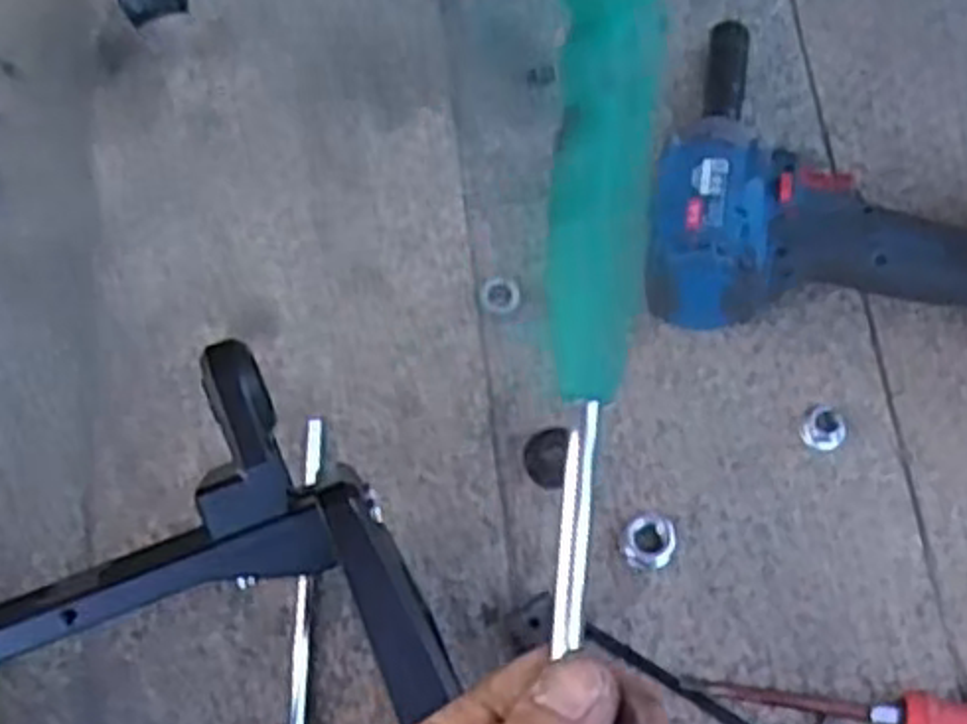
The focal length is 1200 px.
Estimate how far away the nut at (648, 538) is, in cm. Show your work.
Edge pixels: (649, 512), (649, 570)
Actual size ≈ 2.8 cm
Apparent size = 570 − 512 = 58 px
Distance = focal length × actual size ÷ apparent size = 1200 × 2.8 ÷ 58 = 57.9 cm
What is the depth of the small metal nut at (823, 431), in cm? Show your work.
Edge pixels: (800, 430), (847, 430)
Actual size ≈ 2.4 cm
Apparent size = 847 − 800 = 47 px
Distance = focal length × actual size ÷ apparent size = 1200 × 2.4 ÷ 47 = 61.3 cm
